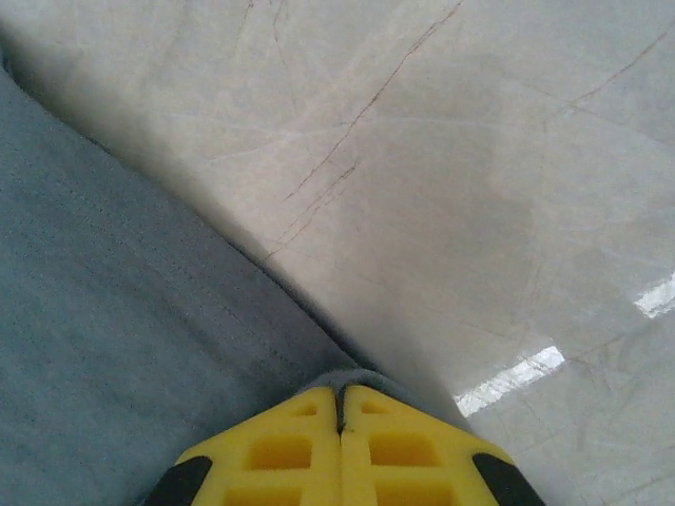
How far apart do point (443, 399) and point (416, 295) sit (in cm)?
3.3

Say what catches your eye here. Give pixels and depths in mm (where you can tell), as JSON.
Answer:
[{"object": "glossy table", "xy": [475, 158], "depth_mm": 97}, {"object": "t-shirt", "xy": [104, 349]}]

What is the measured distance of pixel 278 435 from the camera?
0.070 metres

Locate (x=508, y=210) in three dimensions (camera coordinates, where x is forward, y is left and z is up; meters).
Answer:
(0.099, -0.042, 0.011)

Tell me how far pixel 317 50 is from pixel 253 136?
2.6cm

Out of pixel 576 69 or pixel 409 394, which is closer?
pixel 576 69

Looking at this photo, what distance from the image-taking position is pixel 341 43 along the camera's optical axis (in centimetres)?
9.5

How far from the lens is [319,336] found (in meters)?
0.114

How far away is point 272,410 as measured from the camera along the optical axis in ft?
0.257

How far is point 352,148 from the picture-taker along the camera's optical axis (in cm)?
10.2

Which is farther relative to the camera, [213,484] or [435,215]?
[435,215]

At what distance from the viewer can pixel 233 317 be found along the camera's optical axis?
11.0 centimetres

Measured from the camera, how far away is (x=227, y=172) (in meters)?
0.111

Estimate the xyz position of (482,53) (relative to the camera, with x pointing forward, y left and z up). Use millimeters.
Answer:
(90, -33, 44)

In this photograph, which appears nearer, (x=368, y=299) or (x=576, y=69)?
(x=576, y=69)

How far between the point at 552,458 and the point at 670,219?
2.83 inches

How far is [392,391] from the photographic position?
102 millimetres

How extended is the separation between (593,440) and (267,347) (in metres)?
0.093
